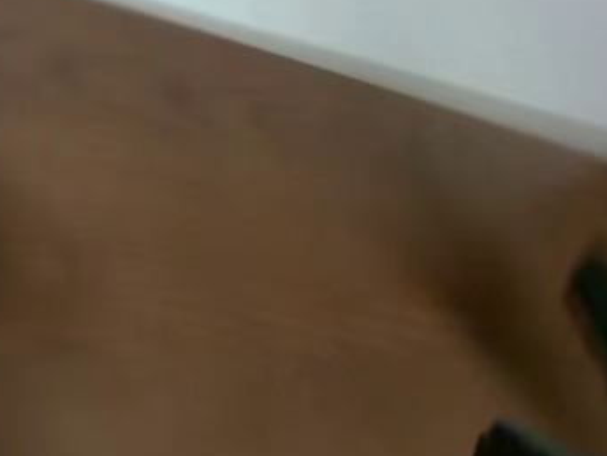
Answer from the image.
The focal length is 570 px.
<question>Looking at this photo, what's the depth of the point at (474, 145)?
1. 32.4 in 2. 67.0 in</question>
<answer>1</answer>
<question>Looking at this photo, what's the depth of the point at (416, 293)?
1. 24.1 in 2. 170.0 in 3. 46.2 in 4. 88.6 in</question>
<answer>1</answer>
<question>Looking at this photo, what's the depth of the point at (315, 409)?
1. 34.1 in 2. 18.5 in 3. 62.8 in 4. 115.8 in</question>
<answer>2</answer>
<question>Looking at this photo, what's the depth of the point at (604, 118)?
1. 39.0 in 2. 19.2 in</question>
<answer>1</answer>
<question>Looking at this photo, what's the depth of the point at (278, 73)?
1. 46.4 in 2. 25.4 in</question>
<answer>2</answer>
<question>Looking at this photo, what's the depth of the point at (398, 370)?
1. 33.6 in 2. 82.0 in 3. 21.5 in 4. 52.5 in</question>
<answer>3</answer>
